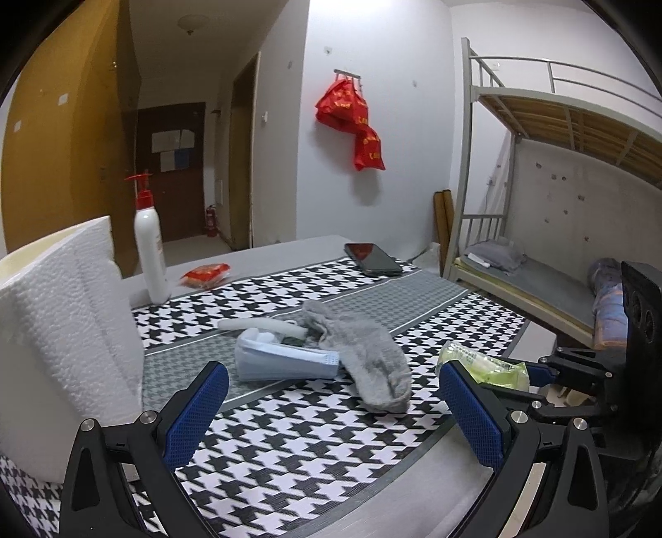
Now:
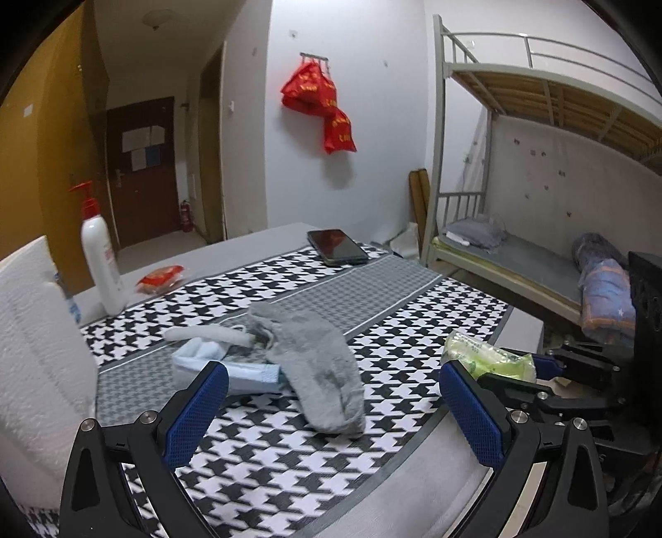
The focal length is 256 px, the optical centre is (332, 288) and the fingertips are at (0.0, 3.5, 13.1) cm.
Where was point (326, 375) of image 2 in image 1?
[375, 364]
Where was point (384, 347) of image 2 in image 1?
[421, 346]
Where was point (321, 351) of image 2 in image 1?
[370, 345]
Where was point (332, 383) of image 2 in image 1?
[381, 371]
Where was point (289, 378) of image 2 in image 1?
[344, 364]
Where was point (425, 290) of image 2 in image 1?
[453, 302]
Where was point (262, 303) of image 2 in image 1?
[313, 302]
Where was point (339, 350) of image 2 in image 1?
[387, 343]
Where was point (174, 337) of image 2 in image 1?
[228, 326]
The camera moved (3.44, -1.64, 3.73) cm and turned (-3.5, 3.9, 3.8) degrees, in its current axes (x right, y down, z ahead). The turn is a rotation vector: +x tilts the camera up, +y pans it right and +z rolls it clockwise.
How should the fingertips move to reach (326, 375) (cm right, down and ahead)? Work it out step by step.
Match in image 1: (375, 364)
Lens distortion: too large to triangulate
Depth ≈ 20.3 cm
Right of the camera ≈ -0.5 cm
Down from the camera ≈ 7.2 cm
Offset = (right, down, depth) - fingertips = (-0.5, 7.2, 20.3) - (0.0, 3.5, 13.1) = (-0.5, 3.7, 7.2) cm
If I closed now, would that point be between the fingertips? no
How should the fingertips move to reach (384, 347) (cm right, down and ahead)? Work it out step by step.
Match in image 1: (421, 346)
Lens distortion: too large to triangulate
Depth ≈ 25.4 cm
Right of the camera ≈ 5.3 cm
Down from the camera ≈ 6.1 cm
Offset = (right, down, depth) - fingertips = (5.3, 6.1, 25.4) - (0.0, 3.5, 13.1) = (5.3, 2.6, 12.3) cm
If I closed now, would that point be between the fingertips? no
